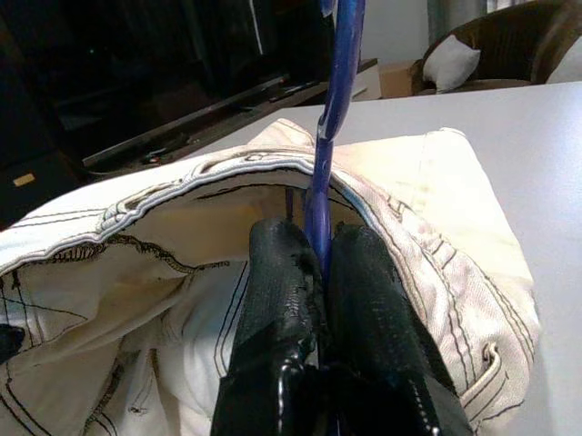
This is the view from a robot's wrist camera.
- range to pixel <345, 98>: 8.3 centimetres
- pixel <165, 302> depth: 19.5 centimetres
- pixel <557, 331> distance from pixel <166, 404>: 23.5 centimetres
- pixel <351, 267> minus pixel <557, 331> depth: -15.0 centimetres
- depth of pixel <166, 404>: 20.1 centimetres
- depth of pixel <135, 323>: 18.4 centimetres
